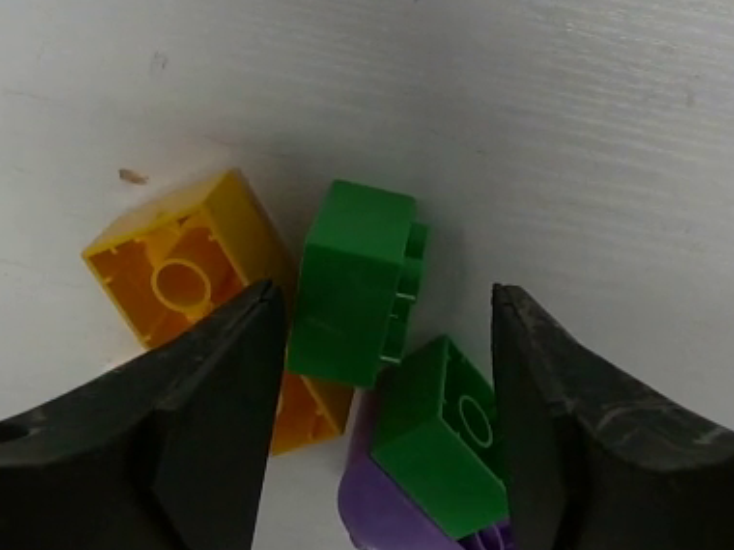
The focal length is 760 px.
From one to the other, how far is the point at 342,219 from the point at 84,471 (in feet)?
0.31

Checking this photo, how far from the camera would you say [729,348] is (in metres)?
0.18

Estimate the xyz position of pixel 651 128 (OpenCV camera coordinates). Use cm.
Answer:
(6.0, -3.1, 15.5)

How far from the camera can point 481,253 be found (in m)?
0.17

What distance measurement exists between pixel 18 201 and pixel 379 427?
10.2 centimetres

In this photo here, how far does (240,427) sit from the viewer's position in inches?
4.62

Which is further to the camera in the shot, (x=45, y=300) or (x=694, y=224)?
(x=45, y=300)

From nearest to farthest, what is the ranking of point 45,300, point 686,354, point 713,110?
1. point 713,110
2. point 686,354
3. point 45,300

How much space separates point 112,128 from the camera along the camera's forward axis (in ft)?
0.57

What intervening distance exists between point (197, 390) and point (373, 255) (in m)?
0.06

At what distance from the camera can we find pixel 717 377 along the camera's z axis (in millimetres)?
182

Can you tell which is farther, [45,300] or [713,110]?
[45,300]

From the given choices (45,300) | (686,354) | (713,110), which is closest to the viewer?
(713,110)

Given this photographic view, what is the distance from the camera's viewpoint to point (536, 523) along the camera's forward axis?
0.307 feet

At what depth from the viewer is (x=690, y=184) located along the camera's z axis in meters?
0.16

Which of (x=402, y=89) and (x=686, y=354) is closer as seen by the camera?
(x=402, y=89)

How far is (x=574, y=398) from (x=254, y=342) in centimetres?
5.6

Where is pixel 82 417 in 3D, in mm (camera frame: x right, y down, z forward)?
(-30, 15, 84)

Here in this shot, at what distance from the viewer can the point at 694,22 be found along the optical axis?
0.14 metres

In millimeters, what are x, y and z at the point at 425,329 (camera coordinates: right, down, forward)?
(15, 13, 188)

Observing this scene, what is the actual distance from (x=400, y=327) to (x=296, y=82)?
0.06 m

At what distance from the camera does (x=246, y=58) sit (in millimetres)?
161

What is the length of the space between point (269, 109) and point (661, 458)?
122mm
